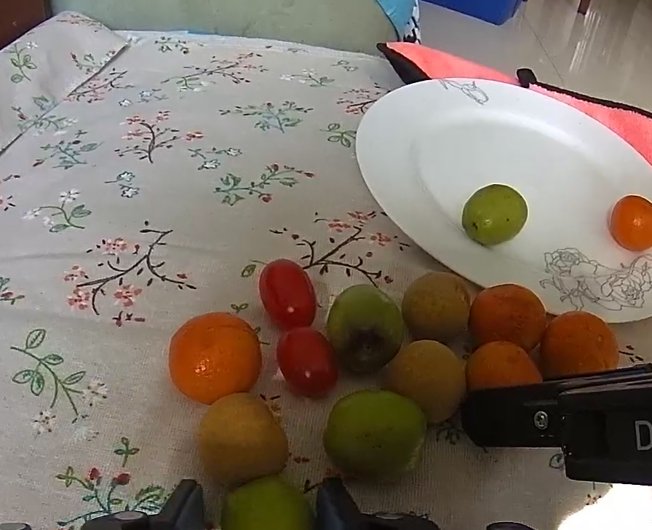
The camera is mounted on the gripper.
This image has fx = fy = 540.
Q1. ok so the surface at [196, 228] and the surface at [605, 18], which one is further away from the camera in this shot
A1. That's the surface at [605, 18].

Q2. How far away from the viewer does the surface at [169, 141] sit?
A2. Estimated at 30.2 centimetres.

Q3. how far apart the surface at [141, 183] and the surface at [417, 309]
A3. I get 15.6 centimetres.

